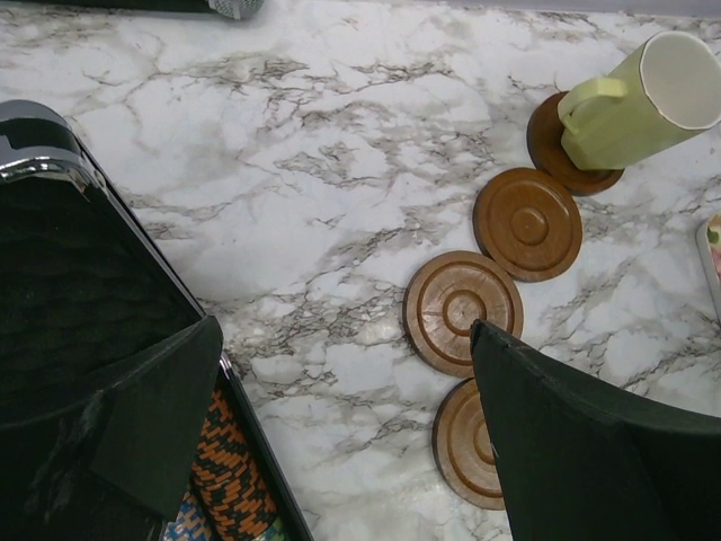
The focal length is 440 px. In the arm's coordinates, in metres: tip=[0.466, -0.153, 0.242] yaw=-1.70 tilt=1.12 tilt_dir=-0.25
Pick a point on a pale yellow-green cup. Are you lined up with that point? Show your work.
Pale yellow-green cup: at (659, 100)
Spot straight below the gripper: (294, 359)
Error right in the picture ≈ 0.263 m
Error up in the picture ≈ 0.191 m
Picture right, in the arm's axes = (cos(yaw), sin(yaw)) = (cos(-1.70), sin(-1.70)) = (-0.129, -0.992)
Picture up, in the arm's axes = (-sin(yaw), cos(yaw)) = (0.992, -0.129)
Move = error right × picture right + error up × picture up = 0.263 × (-0.129, -0.992) + 0.191 × (0.992, -0.129) = (0.156, -0.286) m
Goal = tip + move = (0.466, -0.153) + (0.156, -0.286) = (0.622, -0.439) m
Distance to move = √(0.156² + (-0.286)²) = 0.326 m
Lined up (within 0.02 m)? 0.326 ≥ 0.02, so no
